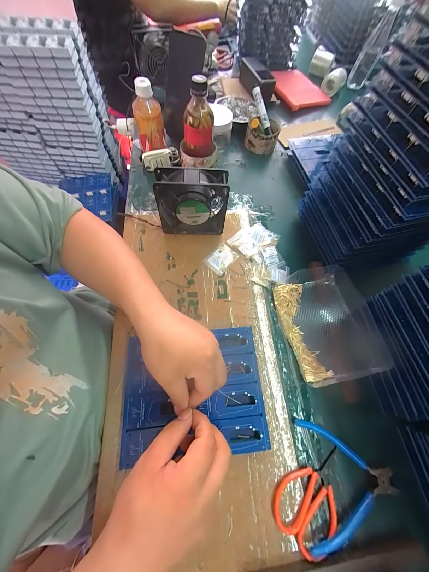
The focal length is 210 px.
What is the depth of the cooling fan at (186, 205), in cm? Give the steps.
Opposite edges: (153, 191), (229, 191)
True size parallel to the image plane ≈ 13.9 cm
Size in pixels = 229 - 153 = 76 px
Depth = focal length · true size / size in pixels = 210 · 13.9 / 76 = 38.4 cm
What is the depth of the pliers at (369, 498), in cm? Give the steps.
Opposite edges: (316, 424), (316, 558)
True size parallel to the image plane ≈ 17.7 cm
Size in pixels = 558 - 424 = 134 px
Depth = focal length · true size / size in pixels = 210 · 17.7 / 134 = 27.7 cm
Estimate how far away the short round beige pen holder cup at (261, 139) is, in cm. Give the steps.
Opposite edges: (270, 119), (263, 155)
True size parallel to the image plane ≈ 9.6 cm
Size in pixels = √((270 - 263)² + (155 - 119)²) = 37 px
Depth = focal length · true size / size in pixels = 210 · 9.6 / 37 = 54.5 cm
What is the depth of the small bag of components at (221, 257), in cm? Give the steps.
Opposite edges: (229, 247), (211, 270)
True size parallel to the image plane ≈ 5.8 cm
Size in pixels = √((229 - 211)² + (270 - 247)²) = 29 px
Depth = focal length · true size / size in pixels = 210 · 5.8 / 29 = 42.0 cm
